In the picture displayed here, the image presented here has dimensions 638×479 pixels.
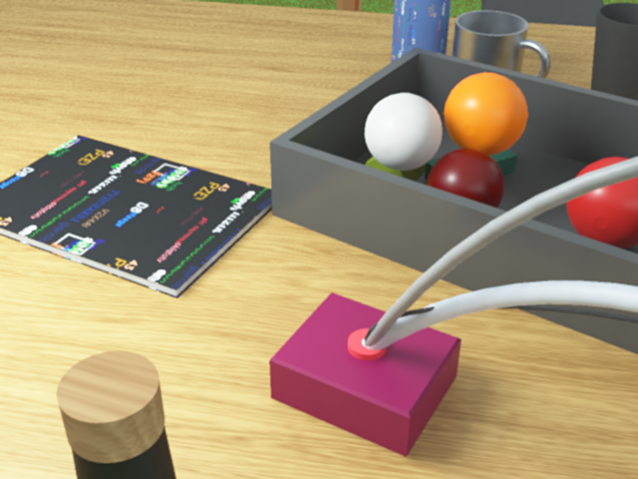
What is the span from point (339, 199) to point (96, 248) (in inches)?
8.18

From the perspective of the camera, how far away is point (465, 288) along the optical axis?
65.6 cm

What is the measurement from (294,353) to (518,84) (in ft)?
1.387

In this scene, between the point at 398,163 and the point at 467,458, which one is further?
the point at 398,163

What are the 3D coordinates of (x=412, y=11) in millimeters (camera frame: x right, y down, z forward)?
(107, -261, 937)

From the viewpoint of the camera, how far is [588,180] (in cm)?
35.9

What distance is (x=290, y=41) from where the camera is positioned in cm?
109.4

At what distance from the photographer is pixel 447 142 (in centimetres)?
85.4

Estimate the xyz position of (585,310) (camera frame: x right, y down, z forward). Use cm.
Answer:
(14.4, 3.9, 44.3)

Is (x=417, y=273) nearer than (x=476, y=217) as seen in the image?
No

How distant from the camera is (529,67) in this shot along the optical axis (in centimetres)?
102.4

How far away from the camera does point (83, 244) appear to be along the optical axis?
689 millimetres

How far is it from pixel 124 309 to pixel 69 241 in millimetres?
99

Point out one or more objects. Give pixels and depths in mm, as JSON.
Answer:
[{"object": "cup", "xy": [616, 50], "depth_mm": 884}, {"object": "book", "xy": [129, 213], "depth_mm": 730}, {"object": "ball", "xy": [469, 177], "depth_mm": 683}]

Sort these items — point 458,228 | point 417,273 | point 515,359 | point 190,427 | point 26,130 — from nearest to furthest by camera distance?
point 190,427
point 515,359
point 458,228
point 417,273
point 26,130

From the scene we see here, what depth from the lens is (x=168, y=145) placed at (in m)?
0.854

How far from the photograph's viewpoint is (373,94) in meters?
0.808

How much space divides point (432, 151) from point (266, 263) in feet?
0.558
